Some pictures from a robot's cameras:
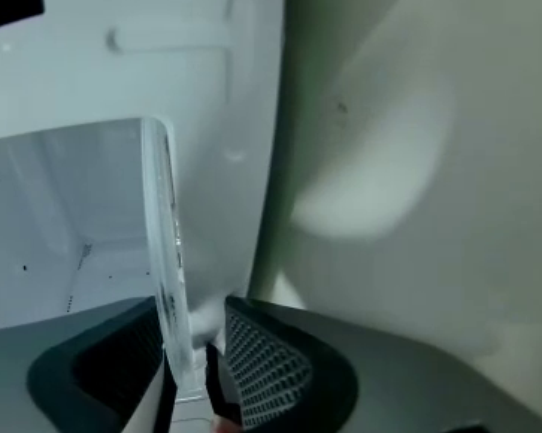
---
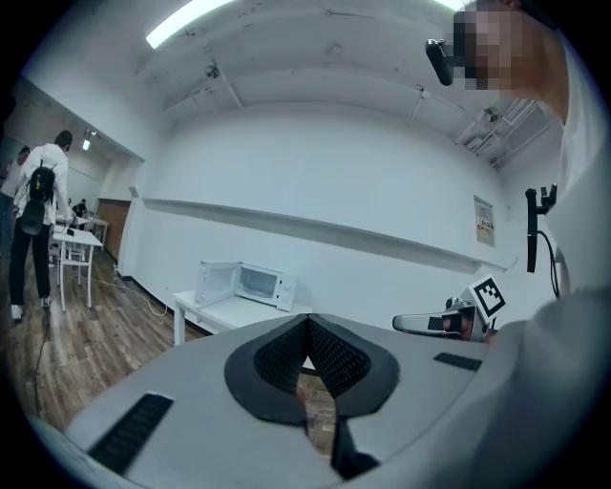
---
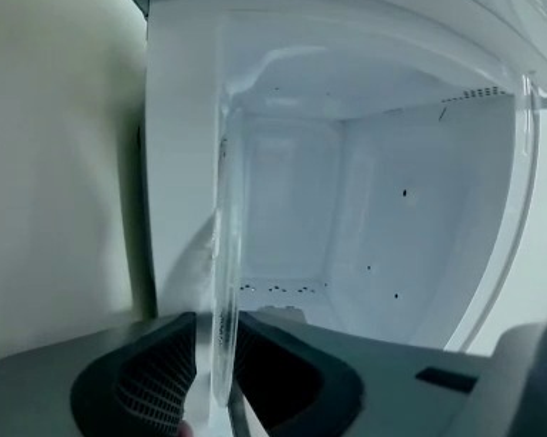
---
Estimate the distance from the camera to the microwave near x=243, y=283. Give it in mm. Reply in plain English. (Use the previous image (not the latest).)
The microwave near x=243, y=283 lies at roughly 1110 mm from the camera.
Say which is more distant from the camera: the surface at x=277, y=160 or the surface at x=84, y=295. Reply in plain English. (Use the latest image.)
Between the surface at x=84, y=295 and the surface at x=277, y=160, the one that lies farther from the camera is the surface at x=277, y=160.
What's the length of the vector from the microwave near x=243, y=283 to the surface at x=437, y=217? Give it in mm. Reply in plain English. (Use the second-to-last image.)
The Euclidean distance from the microwave near x=243, y=283 to the surface at x=437, y=217 measures 1879 mm.
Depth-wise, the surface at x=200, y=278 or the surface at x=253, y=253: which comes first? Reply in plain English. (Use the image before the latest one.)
Depth-wise, of the surface at x=200, y=278 and the surface at x=253, y=253, the nearer is the surface at x=200, y=278.
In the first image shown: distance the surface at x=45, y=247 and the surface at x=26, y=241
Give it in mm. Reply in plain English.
Between the surface at x=45, y=247 and the surface at x=26, y=241, the distance is 42 mm.
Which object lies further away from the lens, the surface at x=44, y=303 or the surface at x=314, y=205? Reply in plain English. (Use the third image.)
As for the surface at x=44, y=303 and the surface at x=314, y=205, the farther away is the surface at x=314, y=205.
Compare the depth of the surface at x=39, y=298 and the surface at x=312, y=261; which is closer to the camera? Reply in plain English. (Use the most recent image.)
Of the surface at x=39, y=298 and the surface at x=312, y=261, the lower depth value goes to the surface at x=39, y=298.
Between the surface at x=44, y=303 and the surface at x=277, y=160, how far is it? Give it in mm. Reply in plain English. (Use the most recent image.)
The actual distance between the surface at x=277, y=160 and the surface at x=44, y=303 is close to 288 mm.
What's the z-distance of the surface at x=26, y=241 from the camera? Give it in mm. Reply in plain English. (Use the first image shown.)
The camera is separated from the surface at x=26, y=241 by 180 mm.
